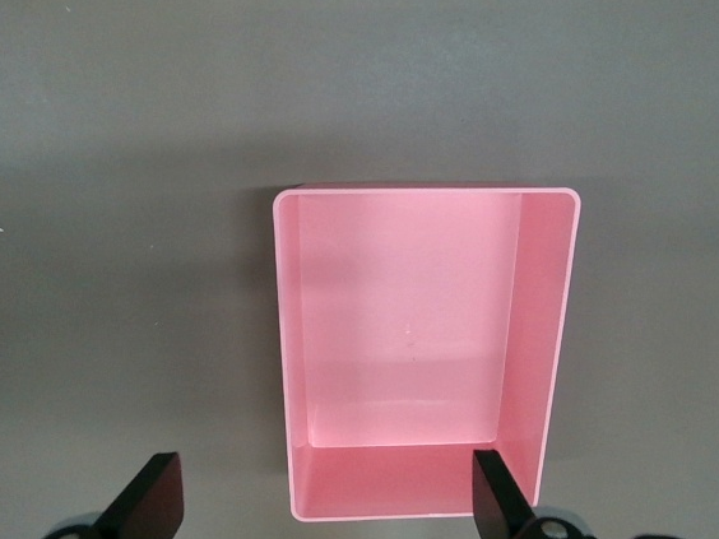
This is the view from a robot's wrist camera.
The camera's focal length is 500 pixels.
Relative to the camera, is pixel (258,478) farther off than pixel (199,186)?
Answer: Yes.
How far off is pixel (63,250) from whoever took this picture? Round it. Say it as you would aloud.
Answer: Forty-eight centimetres.
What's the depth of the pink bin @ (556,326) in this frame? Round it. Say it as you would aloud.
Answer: Forty-two centimetres.
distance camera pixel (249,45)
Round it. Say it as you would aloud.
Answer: Forty-three centimetres.
